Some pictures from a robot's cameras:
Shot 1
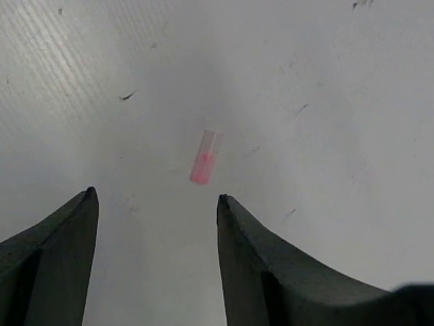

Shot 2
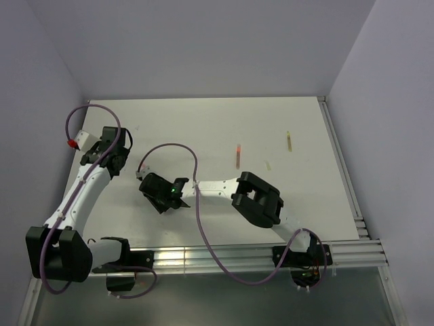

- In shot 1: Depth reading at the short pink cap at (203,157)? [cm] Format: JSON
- {"result_cm": 31.1}
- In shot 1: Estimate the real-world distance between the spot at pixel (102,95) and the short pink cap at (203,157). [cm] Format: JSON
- {"result_cm": 8.7}
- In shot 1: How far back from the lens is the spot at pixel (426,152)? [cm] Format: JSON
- {"result_cm": 41.0}
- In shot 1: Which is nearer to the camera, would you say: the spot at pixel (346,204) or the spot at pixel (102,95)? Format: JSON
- {"result": "spot at pixel (102,95)"}
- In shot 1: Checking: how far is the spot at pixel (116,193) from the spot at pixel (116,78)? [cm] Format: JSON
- {"result_cm": 7.9}
